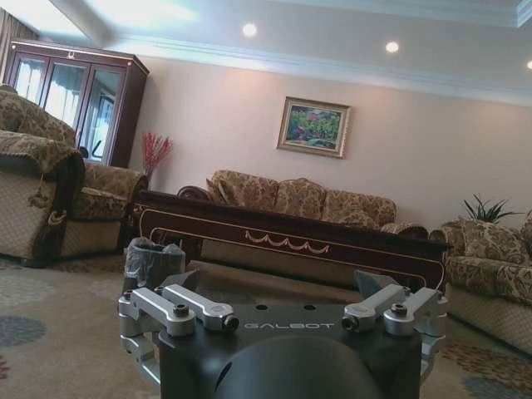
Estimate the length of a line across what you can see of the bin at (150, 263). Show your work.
Actual size ≈ 23.3 cm
Endpoints: (125, 263), (184, 263)
Size in the image = 184 − 125 = 59 px
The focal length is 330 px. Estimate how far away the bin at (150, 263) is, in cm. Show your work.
Distance = focal length × actual size / size in the image = 330 × 23.3 / 59 = 130.3 cm
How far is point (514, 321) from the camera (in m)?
1.70
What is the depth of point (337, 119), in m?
3.91
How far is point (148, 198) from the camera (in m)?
1.81
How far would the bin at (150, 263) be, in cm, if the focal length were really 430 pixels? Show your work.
Distance = focal length × actual size / size in the image = 430 × 23.3 / 59 = 169.8 cm
